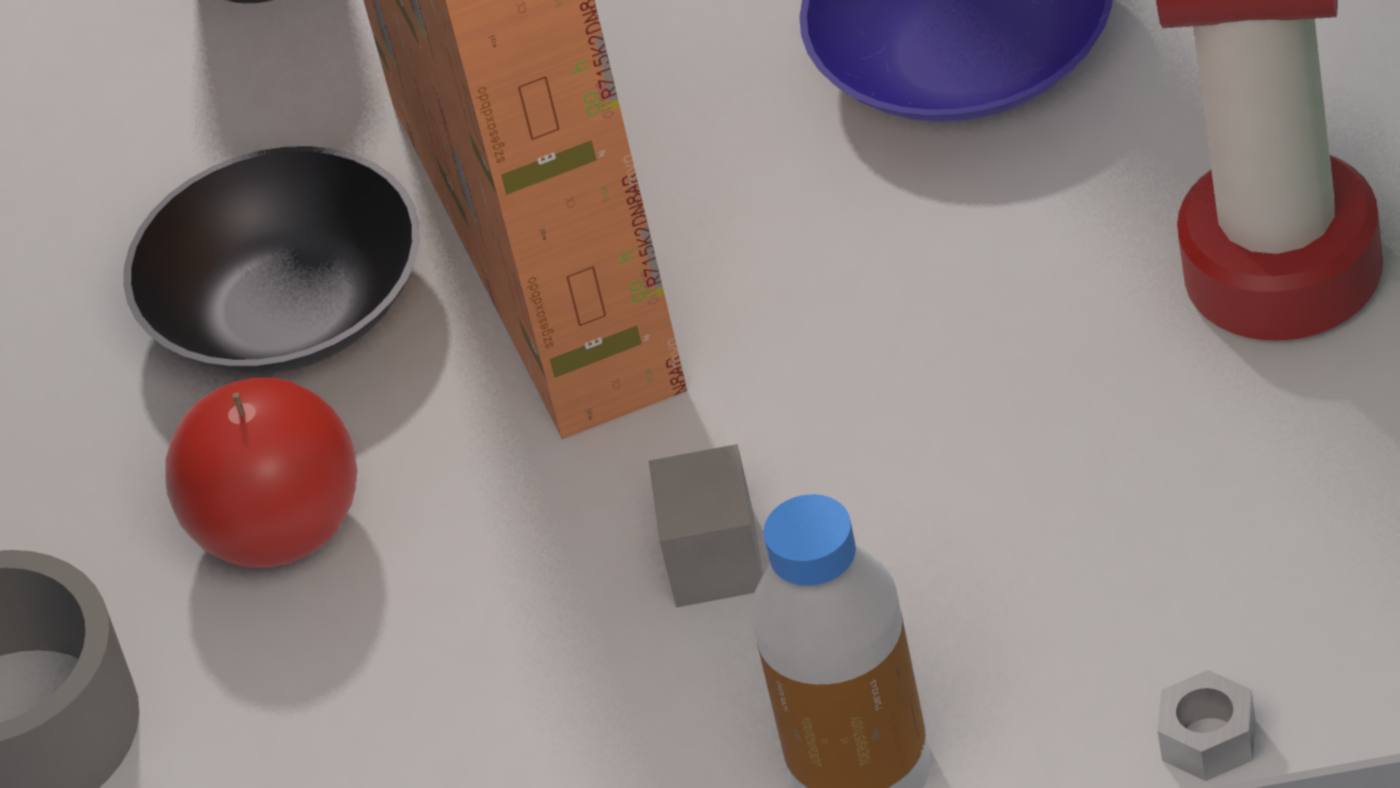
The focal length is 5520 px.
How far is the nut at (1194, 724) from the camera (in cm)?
195.5
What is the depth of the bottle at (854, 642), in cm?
191.5
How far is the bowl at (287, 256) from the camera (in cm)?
213.9
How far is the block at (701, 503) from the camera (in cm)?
205.1
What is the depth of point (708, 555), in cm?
201.7
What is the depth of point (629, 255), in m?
2.05
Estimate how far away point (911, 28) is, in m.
2.22
